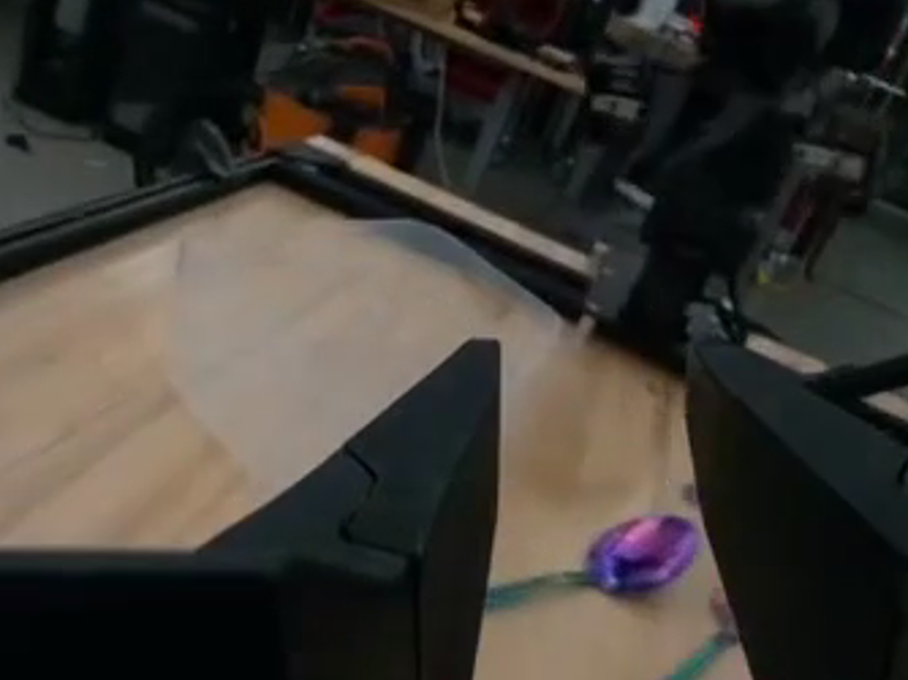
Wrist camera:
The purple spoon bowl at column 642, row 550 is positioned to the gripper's right.
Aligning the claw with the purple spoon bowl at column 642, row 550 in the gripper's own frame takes 0.050 m to the right and 0.255 m down.
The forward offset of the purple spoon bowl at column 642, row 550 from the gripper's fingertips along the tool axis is 0.279 m.
